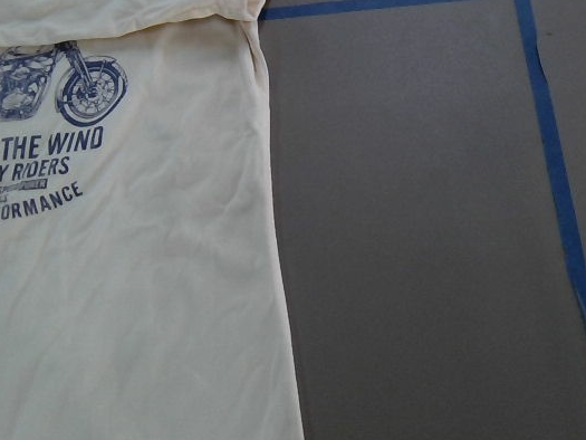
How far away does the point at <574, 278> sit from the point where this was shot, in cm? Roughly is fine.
Looks like 27 cm.
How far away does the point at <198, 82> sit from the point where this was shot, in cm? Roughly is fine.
Looks like 34 cm.
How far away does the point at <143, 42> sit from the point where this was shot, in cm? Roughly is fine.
Looks like 35 cm.
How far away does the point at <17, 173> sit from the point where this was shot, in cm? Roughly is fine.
Looks like 34 cm.
